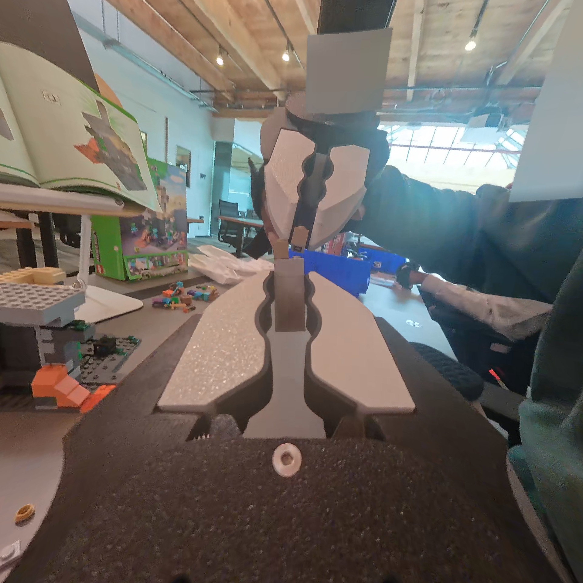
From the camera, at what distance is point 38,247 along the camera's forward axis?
110.30 inches

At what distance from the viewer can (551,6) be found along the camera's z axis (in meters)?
2.353

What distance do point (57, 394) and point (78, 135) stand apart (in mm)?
341

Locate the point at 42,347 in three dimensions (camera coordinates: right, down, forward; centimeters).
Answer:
(-21.1, 4.7, 20.7)

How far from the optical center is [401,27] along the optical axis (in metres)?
3.115

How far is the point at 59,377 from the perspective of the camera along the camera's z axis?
20.9 cm

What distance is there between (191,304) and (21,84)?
0.359 m

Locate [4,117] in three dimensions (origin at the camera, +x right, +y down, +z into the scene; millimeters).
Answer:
(-325, -198, 277)

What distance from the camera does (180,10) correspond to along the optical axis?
137.65 inches

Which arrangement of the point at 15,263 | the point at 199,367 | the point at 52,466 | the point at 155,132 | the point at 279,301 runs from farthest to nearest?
the point at 155,132 → the point at 15,263 → the point at 52,466 → the point at 279,301 → the point at 199,367

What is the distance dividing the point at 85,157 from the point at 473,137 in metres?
5.213

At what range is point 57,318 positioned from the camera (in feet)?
0.666

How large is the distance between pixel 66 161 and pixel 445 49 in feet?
16.120

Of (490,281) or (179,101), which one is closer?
(490,281)

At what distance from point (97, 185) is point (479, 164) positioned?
6595mm

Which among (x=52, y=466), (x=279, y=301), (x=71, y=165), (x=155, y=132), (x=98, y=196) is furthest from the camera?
(x=155, y=132)

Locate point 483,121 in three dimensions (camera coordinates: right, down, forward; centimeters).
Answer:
(274.4, -243.6, 349.5)

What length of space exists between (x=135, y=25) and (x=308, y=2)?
2.932 meters

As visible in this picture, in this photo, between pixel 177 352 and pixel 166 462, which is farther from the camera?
pixel 177 352

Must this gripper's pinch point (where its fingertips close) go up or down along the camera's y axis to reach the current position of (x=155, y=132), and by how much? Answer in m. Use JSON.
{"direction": "up", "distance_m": 3.052}

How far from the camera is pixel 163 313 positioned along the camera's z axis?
1.395 feet

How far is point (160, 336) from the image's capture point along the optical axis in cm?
35.2

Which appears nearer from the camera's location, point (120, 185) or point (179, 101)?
point (120, 185)

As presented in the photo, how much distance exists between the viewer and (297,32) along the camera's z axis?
3.535m

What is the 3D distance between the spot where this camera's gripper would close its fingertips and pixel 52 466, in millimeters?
214

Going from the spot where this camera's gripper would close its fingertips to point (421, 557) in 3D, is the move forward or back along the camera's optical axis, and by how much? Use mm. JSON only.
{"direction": "back", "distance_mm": 105}

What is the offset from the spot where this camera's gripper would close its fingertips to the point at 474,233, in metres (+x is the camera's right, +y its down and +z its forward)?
(0.252, -0.070, 0.192)
